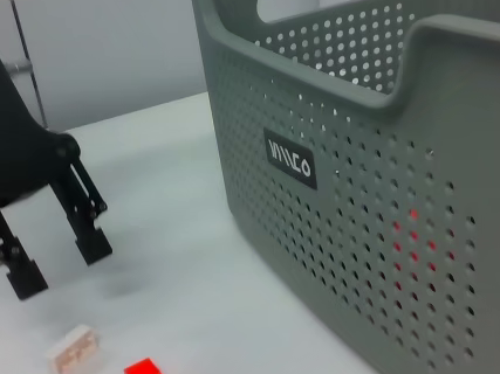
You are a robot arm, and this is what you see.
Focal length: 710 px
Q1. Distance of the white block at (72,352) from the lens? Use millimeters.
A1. It's about 425 mm away.

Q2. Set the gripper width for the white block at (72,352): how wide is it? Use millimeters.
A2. Roughly 20 mm.

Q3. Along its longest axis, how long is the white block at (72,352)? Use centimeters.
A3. It's about 4 cm long.

